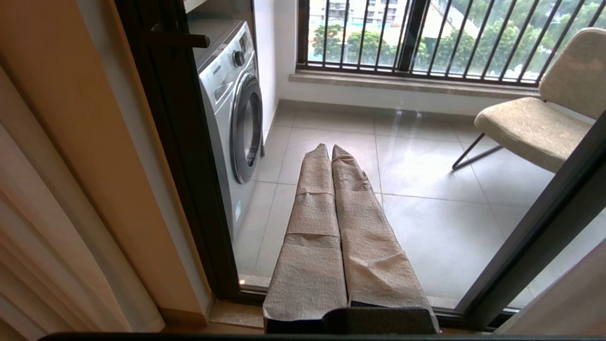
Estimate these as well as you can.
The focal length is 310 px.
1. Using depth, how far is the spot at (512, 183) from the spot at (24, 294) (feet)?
6.9
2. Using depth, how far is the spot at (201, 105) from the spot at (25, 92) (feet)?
1.0
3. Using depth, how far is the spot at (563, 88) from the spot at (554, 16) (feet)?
1.5
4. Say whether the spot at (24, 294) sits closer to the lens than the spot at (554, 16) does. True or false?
True
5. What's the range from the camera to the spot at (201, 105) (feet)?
2.2
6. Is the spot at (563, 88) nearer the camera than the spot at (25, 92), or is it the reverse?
spot at (25, 92)
